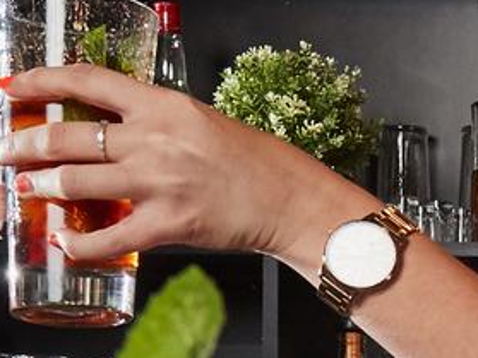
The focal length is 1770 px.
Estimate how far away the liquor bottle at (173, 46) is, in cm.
246.9
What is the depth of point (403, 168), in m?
2.47
